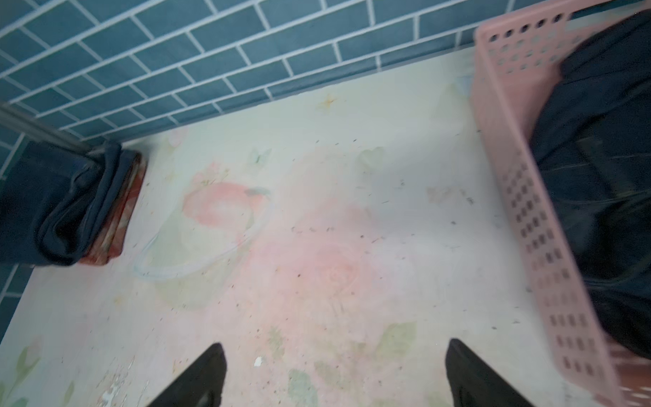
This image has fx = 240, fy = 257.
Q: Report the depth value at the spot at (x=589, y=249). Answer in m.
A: 0.199
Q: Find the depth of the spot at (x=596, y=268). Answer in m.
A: 0.185
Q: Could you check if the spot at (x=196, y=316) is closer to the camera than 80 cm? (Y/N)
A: Y
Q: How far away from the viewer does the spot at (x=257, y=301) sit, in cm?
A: 31.9
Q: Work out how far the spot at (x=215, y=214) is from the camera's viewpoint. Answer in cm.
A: 40.4
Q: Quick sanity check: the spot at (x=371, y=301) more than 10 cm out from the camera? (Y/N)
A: Y
